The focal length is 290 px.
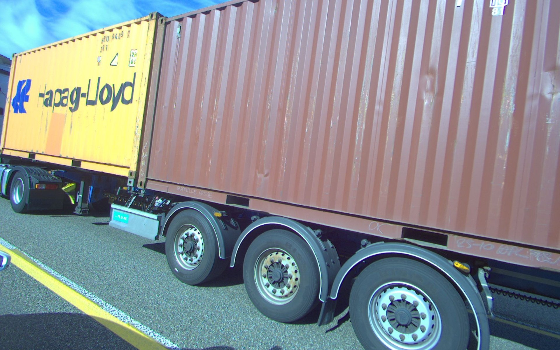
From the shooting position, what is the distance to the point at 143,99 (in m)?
4.53

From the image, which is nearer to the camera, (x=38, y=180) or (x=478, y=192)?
(x=478, y=192)

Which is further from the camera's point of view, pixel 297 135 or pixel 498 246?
pixel 297 135

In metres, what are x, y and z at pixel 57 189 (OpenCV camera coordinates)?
(-5.12, 0.14, 6.57)

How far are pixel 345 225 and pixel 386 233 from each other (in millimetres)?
387

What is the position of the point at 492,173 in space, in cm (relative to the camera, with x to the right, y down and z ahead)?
(165, -7, 225)

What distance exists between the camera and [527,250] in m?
2.14

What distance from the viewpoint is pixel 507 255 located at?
218 centimetres

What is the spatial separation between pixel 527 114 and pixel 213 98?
3.25m

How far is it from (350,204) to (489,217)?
1093 millimetres

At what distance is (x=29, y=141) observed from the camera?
674 cm

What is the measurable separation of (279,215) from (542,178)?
2.26 m

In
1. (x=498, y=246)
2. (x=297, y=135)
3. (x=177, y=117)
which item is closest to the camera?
(x=498, y=246)

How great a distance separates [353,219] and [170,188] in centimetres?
268

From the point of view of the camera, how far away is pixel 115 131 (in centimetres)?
493

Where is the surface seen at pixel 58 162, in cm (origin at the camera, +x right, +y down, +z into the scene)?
(-460, -41, 595)

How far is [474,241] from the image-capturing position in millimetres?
2282

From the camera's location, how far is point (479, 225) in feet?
7.46

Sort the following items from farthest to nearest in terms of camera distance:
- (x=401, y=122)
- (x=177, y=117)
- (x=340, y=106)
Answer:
(x=177, y=117) > (x=340, y=106) > (x=401, y=122)

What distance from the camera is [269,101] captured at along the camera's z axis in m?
3.36

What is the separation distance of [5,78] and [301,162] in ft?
34.0

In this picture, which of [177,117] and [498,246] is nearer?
[498,246]

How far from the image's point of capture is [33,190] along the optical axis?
6444mm
